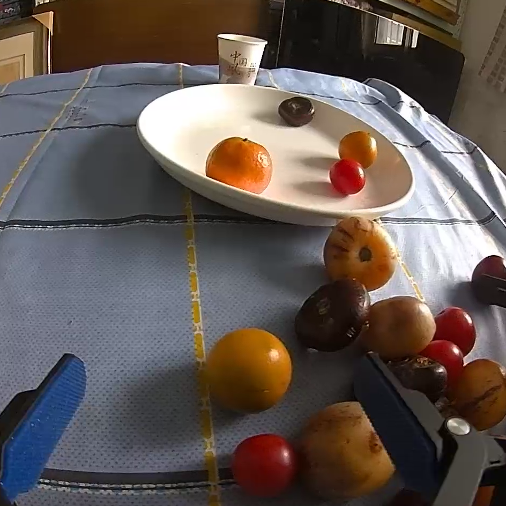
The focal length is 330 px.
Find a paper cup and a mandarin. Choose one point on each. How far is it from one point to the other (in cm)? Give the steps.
Paper cup: pixel (240, 59), depth ≈ 40.1 cm
Mandarin: pixel (239, 165), depth ≈ 20.9 cm
Gap in the image plane ≈ 22.7 cm
Depth gap = 40.1 − 20.9 = 19.2 cm
Straight-line distance = √(gap in the image plane² + depth gap²) = √(22.7² + 19.2²) = 29.7 cm
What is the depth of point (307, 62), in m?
1.076
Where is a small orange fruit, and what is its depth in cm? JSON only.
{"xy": [357, 149], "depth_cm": 27.7}
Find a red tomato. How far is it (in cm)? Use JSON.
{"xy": [263, 463], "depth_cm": 11.0}
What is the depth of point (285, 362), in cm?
13.4
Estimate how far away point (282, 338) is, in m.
0.174
